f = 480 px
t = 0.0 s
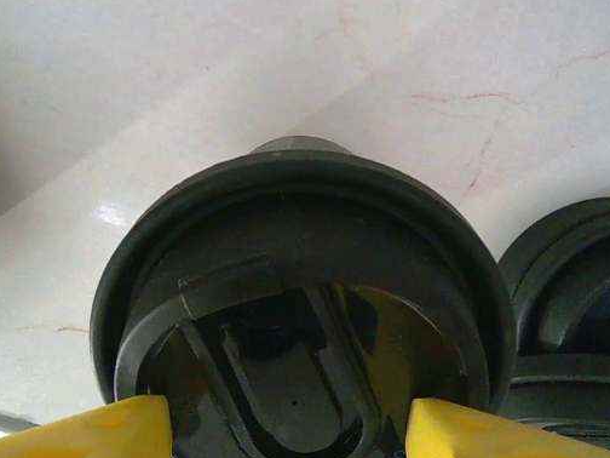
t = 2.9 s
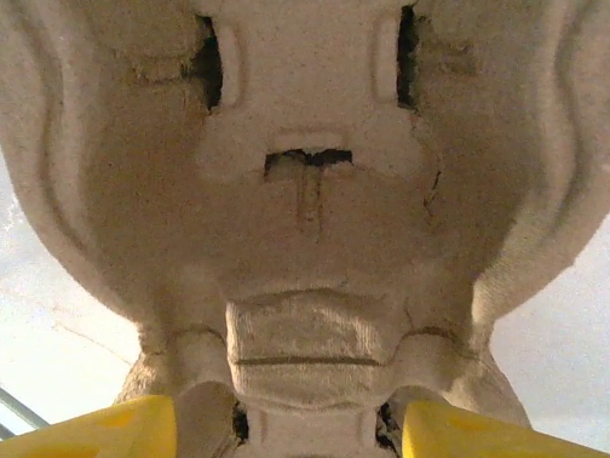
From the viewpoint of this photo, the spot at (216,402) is 142 mm away.
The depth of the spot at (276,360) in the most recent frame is 94 mm.
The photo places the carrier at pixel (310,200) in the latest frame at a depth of 110 mm.
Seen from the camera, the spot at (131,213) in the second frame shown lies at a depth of 96 mm.
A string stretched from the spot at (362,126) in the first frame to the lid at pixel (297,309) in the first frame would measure 124 mm.
